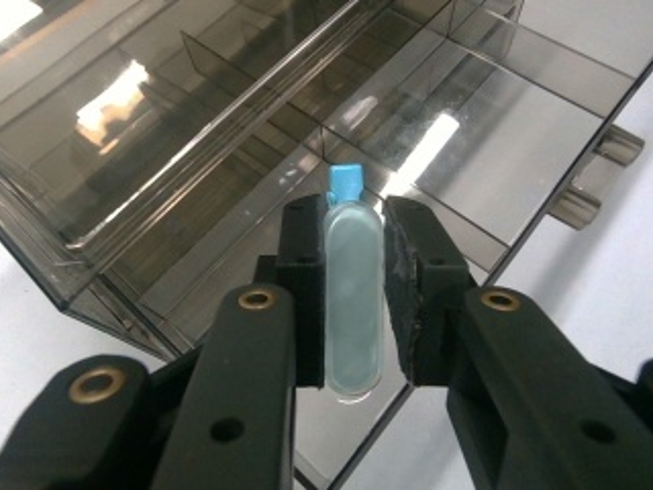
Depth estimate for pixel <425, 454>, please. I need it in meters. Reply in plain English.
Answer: The z-distance from the camera to pixel <425, 454> is 0.171 meters.
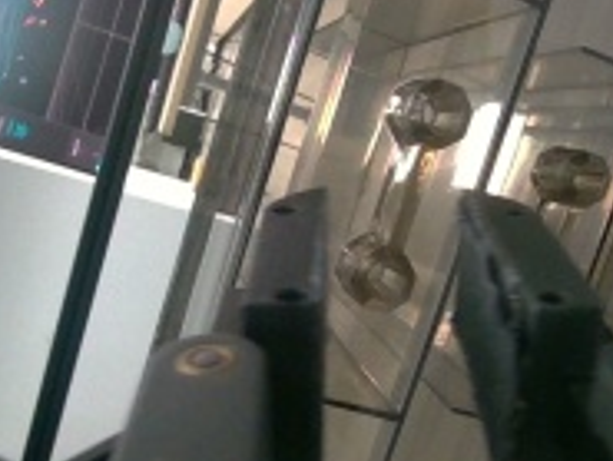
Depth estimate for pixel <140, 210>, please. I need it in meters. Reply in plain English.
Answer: The z-distance from the camera to pixel <140, 210> is 1.463 meters.
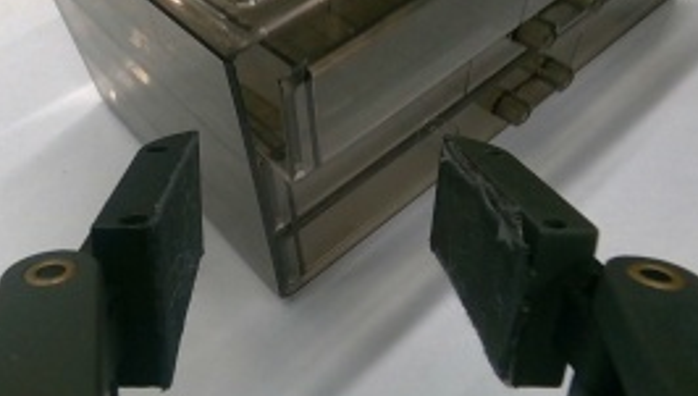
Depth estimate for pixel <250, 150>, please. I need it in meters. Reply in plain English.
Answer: The z-distance from the camera to pixel <250, 150> is 0.129 meters.
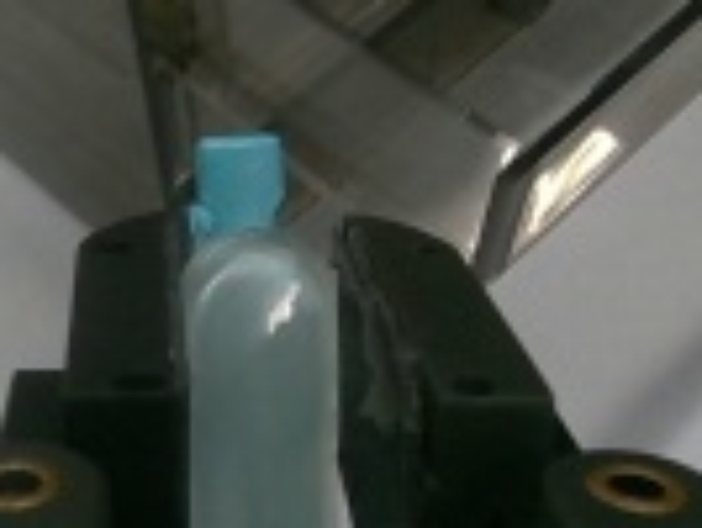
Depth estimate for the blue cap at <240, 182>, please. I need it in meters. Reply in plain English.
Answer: The z-distance from the camera to the blue cap at <240, 182> is 0.095 meters.
